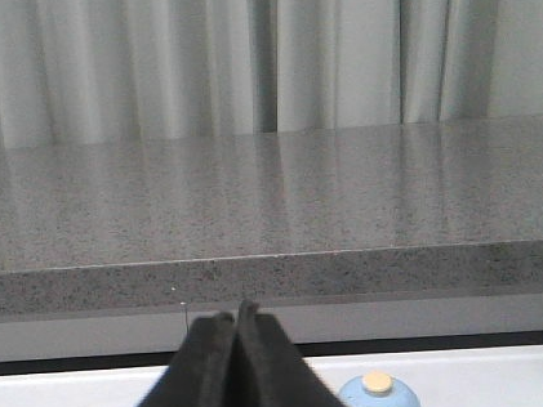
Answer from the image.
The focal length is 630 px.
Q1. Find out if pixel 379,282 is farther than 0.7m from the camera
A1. no

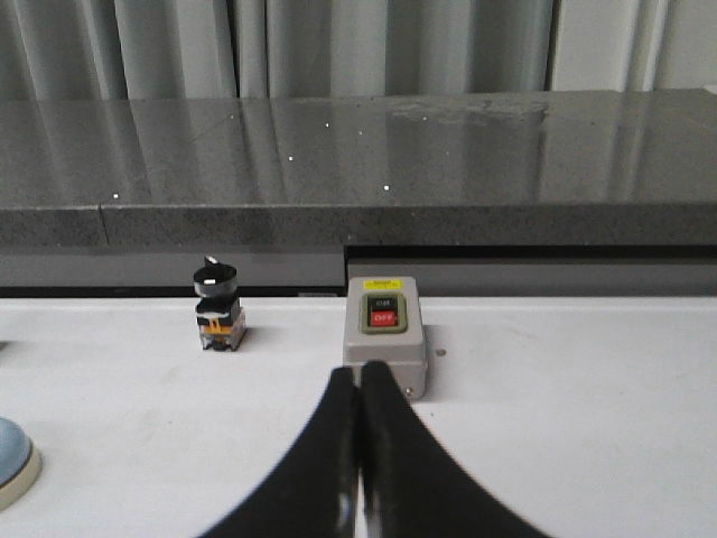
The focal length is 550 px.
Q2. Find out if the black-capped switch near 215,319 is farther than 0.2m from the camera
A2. yes

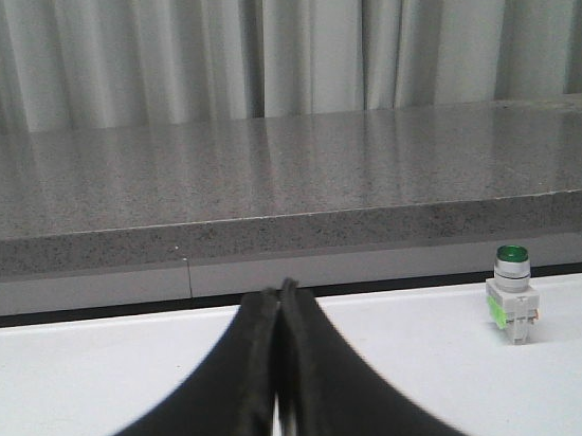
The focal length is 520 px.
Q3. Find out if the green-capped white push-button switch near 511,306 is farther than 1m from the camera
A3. no

